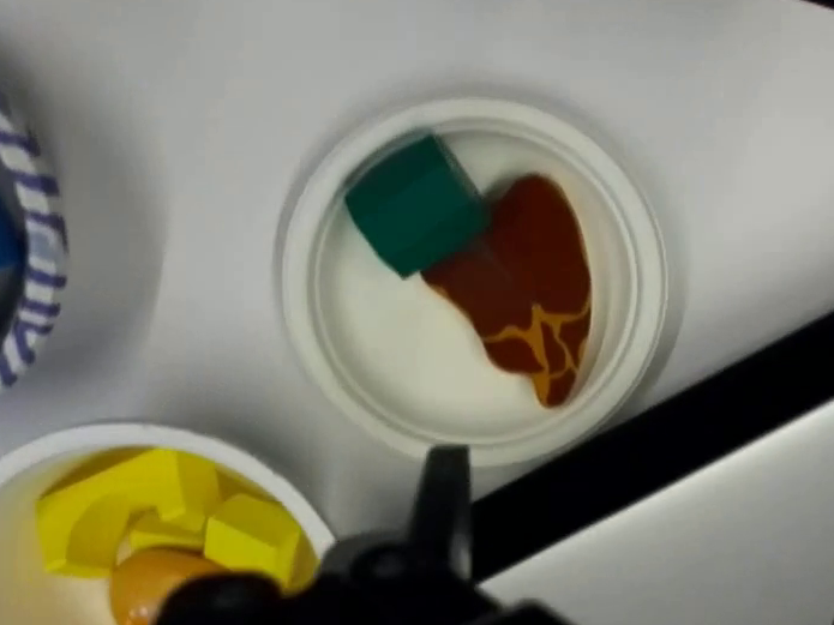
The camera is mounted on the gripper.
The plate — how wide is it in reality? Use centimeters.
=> 15.4 centimetres
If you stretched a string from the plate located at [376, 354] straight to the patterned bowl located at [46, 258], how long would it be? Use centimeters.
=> 12.3 centimetres
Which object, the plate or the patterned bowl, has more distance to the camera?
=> The plate
